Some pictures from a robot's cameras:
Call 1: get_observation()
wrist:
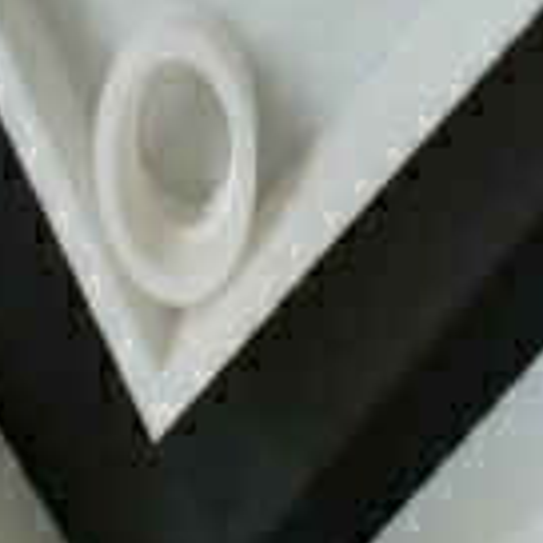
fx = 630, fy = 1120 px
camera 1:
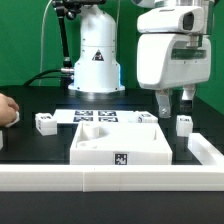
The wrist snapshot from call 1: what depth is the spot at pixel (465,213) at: It's roughly 15.9 cm from the lens.
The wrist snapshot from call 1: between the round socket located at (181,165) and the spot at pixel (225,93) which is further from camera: That's the round socket located at (181,165).
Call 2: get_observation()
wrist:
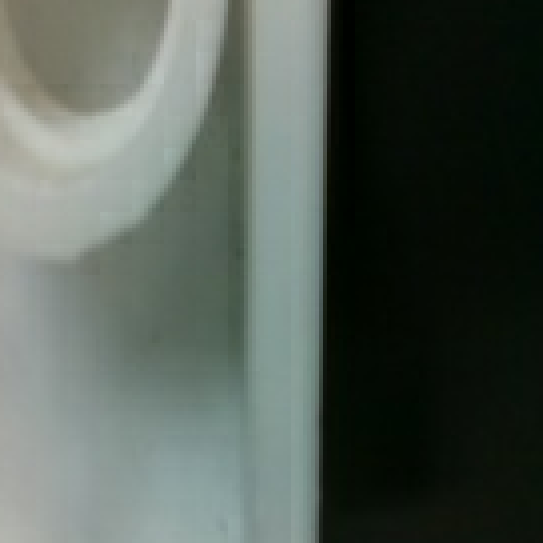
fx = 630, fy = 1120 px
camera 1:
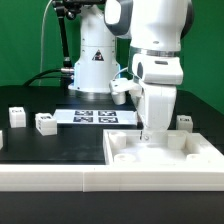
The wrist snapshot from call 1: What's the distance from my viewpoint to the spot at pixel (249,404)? I'd say 16.8 cm.
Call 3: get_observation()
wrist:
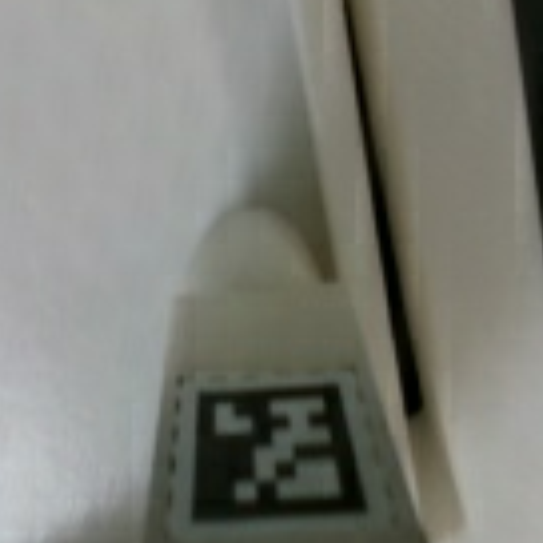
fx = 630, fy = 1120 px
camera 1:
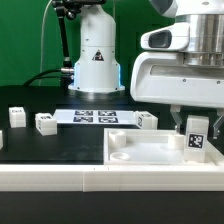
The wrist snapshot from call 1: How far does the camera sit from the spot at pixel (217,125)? I'd say 15.3 cm.
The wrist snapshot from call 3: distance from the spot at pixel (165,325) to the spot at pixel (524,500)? It comes to 7.3 cm.
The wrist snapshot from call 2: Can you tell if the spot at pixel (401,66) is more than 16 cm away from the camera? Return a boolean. false
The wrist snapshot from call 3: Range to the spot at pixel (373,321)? It's about 11.2 cm away.
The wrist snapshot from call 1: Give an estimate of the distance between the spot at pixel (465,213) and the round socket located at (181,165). Somewhere around 7.0 cm.
